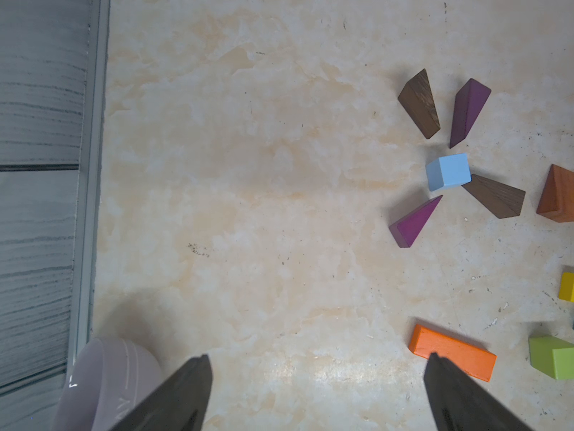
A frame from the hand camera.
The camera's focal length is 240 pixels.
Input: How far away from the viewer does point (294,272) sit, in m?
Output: 0.27 metres
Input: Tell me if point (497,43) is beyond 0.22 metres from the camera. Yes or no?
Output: yes
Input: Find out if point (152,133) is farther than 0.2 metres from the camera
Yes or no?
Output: yes
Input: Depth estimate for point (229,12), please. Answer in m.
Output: 0.31 metres
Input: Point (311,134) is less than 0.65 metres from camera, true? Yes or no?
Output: yes
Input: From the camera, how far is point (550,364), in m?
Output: 0.21 metres
